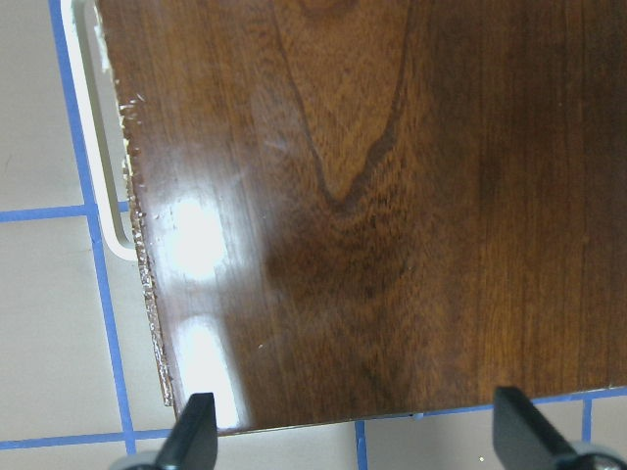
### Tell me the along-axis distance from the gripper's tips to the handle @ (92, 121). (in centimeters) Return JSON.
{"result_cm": 15.4}

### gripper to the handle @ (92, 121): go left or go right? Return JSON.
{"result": "left"}

